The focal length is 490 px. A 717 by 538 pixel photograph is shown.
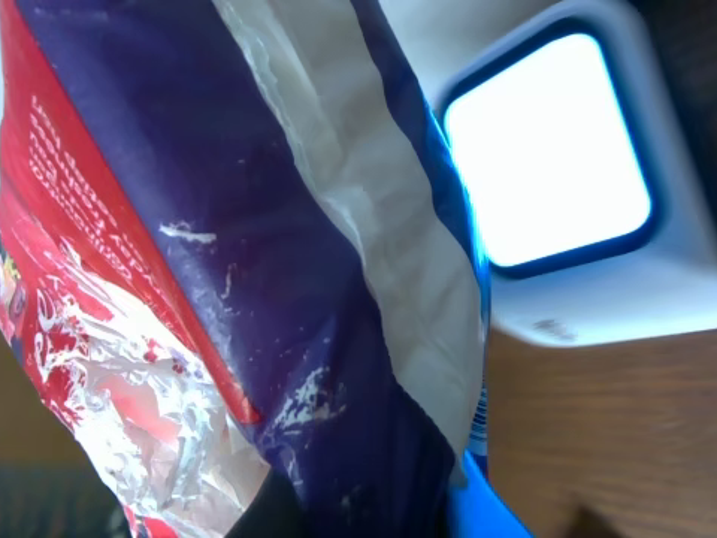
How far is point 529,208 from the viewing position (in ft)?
0.610

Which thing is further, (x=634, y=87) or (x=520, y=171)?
(x=520, y=171)

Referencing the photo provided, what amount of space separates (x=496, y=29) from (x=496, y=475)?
0.769ft

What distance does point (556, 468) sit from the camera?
0.765 feet

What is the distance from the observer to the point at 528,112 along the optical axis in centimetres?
17.8

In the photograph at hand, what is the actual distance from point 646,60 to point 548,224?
0.061 metres

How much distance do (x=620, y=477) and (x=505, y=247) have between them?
11.6 centimetres

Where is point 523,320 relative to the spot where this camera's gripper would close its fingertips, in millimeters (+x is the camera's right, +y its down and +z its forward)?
(68, -13, 105)

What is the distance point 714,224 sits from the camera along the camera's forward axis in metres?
0.154

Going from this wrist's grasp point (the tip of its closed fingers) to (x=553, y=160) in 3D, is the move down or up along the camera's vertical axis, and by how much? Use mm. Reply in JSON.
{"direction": "up", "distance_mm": 74}

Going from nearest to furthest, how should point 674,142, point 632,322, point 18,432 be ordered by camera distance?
point 674,142 < point 632,322 < point 18,432

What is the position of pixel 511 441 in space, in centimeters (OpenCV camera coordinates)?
(8.0, 9.0, 25.3)

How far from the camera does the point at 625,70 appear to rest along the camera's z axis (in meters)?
0.155

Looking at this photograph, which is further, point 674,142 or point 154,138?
point 674,142

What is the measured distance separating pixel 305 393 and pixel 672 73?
9.61 inches

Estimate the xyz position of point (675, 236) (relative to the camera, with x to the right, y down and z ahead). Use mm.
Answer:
(100, -10, 151)

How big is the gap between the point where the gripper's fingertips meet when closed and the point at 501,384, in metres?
0.188

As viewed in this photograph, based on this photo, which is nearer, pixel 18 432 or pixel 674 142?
pixel 674 142

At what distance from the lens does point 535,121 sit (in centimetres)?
17.7

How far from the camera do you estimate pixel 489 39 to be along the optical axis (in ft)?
0.834

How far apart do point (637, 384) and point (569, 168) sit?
0.107 meters

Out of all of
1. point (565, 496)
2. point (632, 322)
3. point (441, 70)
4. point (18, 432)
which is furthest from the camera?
point (18, 432)

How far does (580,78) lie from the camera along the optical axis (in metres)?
0.164

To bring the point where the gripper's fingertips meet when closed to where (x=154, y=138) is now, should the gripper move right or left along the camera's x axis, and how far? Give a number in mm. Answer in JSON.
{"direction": "left", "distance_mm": 27}

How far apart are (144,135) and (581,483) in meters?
0.237

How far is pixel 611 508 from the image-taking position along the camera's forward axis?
211 millimetres

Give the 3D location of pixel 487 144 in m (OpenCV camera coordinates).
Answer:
(0.051, -0.050, 0.192)
